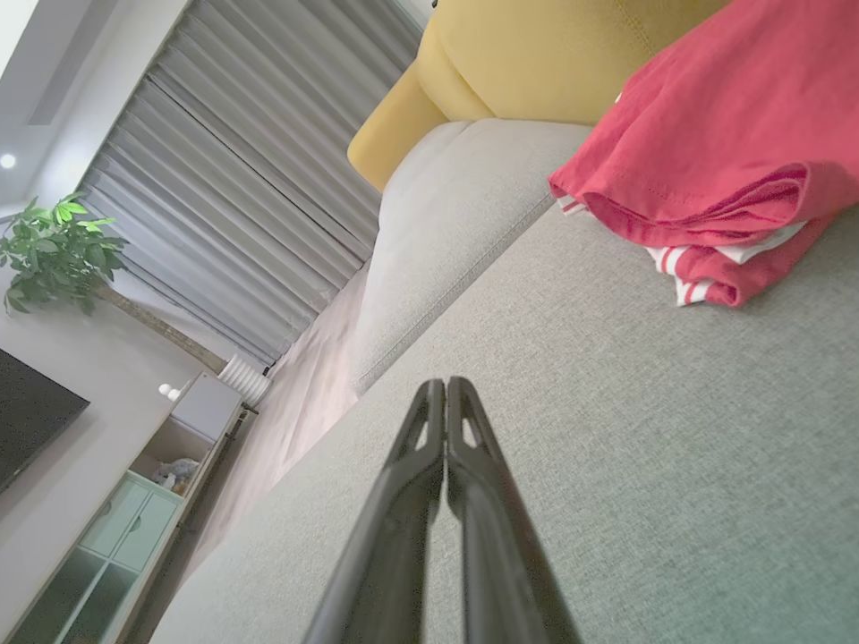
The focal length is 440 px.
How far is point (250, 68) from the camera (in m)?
3.06
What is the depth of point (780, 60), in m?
0.18
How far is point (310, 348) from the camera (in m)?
3.23
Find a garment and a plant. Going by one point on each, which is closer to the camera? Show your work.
Garment: at (761, 126), depth: about 18.7 cm
Plant: at (57, 249), depth: about 264.1 cm
Compare the depths: 18.7 < 264.1
Answer: garment
